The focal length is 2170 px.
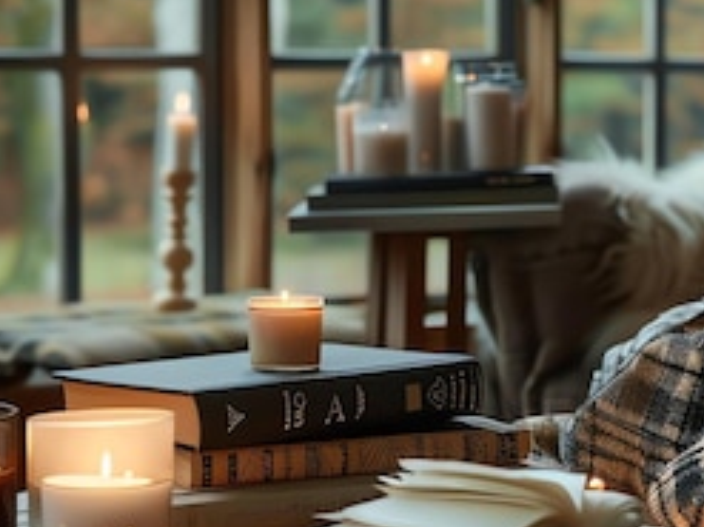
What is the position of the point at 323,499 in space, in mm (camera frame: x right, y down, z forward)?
(-19, 163, 1511)

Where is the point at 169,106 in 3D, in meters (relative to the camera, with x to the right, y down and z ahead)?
(-0.30, -0.26, 3.56)

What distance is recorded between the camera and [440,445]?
158cm

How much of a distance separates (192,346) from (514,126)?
0.56 meters

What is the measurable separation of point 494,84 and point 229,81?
2.02 ft

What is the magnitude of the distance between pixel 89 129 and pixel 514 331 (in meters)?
0.80

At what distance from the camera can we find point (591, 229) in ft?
10.4

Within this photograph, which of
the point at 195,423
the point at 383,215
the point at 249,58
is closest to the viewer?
the point at 195,423

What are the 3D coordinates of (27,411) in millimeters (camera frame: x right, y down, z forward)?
(-443, 203, 3031)

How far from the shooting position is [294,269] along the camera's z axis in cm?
370

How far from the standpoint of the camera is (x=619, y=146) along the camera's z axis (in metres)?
3.97

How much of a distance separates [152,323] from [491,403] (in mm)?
516

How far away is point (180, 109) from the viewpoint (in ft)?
10.8

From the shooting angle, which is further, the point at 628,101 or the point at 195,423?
the point at 628,101

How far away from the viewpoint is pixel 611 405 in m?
1.61

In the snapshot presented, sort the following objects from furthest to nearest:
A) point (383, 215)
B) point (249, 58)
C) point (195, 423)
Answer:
point (249, 58), point (383, 215), point (195, 423)

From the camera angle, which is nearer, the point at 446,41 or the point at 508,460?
the point at 508,460

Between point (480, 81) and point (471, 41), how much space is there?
70 cm

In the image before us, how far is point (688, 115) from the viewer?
4028 mm

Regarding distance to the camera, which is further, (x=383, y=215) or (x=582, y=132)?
(x=582, y=132)

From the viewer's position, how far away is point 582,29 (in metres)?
3.92

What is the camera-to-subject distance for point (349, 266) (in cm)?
375

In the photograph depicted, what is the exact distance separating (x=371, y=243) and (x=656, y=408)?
1571mm
